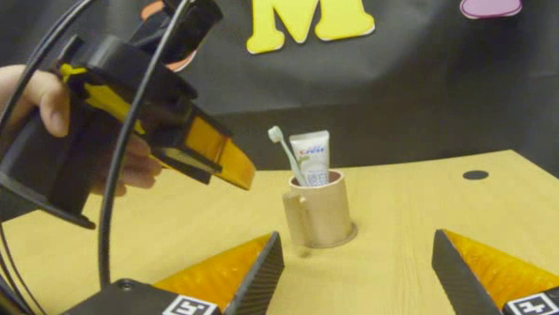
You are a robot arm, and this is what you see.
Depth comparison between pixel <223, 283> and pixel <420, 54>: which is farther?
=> Pixel <420, 54>, by depth.
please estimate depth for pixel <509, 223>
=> The depth is 319 mm.
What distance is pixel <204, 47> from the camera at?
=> About 830 mm.
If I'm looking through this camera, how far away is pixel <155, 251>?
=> Pixel <155, 251> sits about 443 mm away.
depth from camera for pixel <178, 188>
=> Depth: 738 mm.
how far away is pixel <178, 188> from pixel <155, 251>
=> Close to 310 mm.
